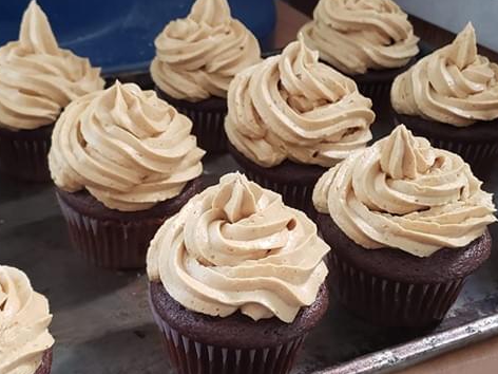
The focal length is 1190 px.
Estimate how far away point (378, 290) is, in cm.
47.3
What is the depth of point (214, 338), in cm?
43.3
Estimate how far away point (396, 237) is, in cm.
46.8
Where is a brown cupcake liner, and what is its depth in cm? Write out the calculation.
Location: (227, 362)
Edge pixels: (168, 354), (289, 371)
Size in the image = √((289 - 168)² + (371 - 354)²) = 122 px
True size ≈ 4.6 cm
Depth = focal length × true size / size in the image = 1190 × 4.6 / 122 = 44.9 cm
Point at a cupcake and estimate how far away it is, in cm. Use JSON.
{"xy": [235, 285], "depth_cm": 42.7}
